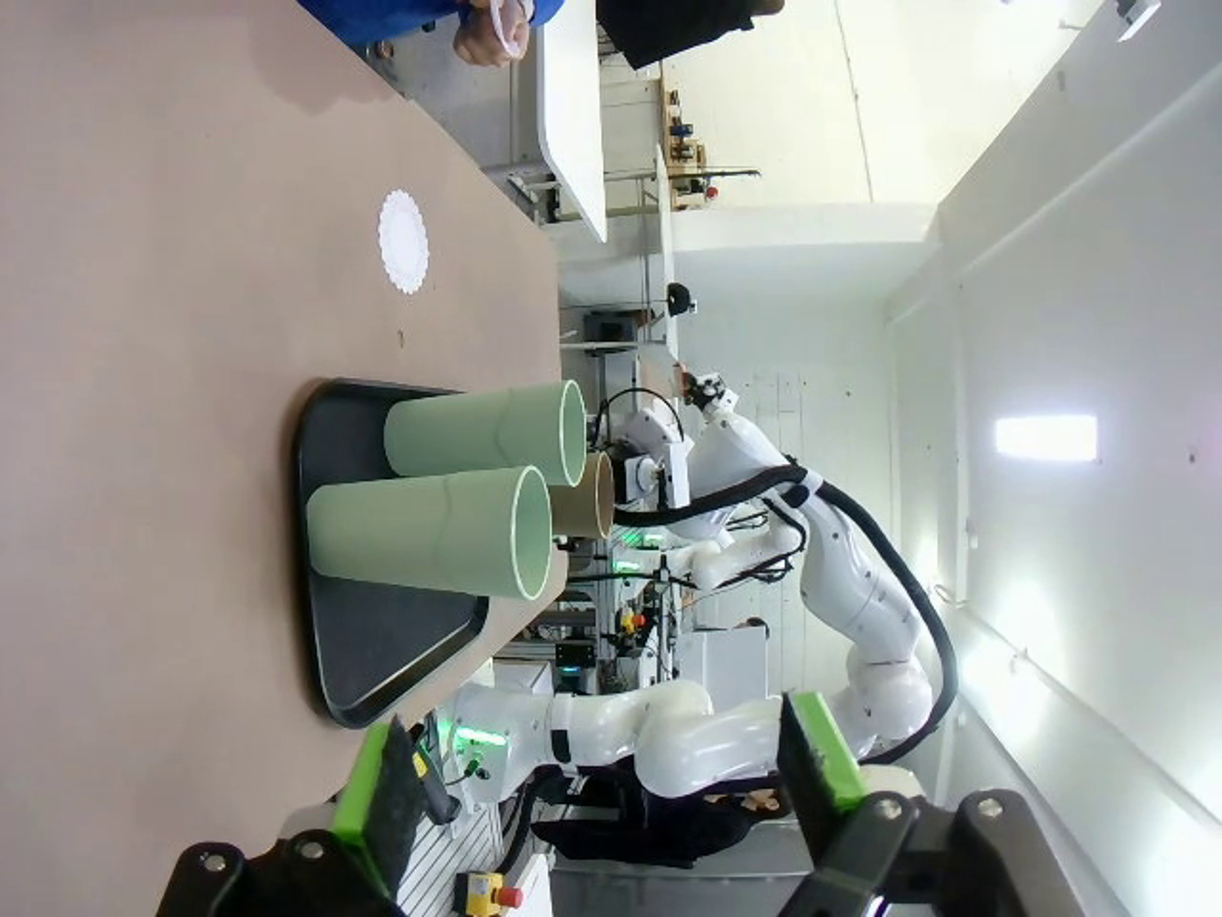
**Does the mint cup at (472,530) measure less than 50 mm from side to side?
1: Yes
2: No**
2

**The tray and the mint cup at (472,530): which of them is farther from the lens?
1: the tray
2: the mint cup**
1

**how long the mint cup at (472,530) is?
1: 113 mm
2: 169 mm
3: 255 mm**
2

